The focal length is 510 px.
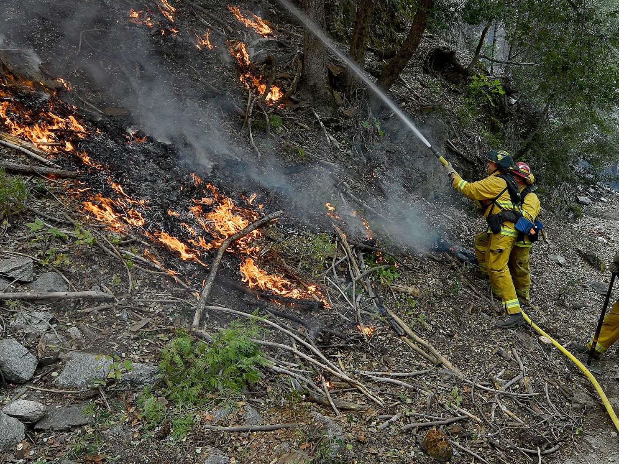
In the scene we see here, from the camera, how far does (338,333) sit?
18.3ft

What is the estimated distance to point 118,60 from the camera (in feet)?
25.2

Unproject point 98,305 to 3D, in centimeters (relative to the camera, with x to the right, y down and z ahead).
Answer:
(-190, 63, 479)

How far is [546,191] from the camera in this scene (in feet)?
43.5

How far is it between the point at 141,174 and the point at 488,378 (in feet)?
15.6

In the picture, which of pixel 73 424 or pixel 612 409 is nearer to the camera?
pixel 73 424

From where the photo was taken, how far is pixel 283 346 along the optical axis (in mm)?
5024

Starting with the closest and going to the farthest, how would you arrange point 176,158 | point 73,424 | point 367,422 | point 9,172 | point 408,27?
point 73,424 → point 367,422 → point 9,172 → point 176,158 → point 408,27

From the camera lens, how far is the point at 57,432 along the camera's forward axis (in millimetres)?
3761

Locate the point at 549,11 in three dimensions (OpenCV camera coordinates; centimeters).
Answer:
(439, -404, 877)

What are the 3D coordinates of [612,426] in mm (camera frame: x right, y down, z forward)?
(3249, 2034, 5613)

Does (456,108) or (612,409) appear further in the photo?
(456,108)

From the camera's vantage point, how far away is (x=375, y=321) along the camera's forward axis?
19.9 feet

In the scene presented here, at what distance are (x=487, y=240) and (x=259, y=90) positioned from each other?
14.6ft

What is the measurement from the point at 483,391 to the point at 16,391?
4328 mm

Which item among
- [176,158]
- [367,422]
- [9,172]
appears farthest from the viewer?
[176,158]

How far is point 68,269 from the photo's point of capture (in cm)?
494

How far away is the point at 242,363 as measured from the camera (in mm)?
4506

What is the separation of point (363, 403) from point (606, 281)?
8078mm

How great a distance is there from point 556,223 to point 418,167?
223 inches

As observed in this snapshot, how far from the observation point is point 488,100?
34.9 ft

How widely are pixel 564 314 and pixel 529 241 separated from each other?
5.53ft

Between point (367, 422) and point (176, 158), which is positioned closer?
point (367, 422)
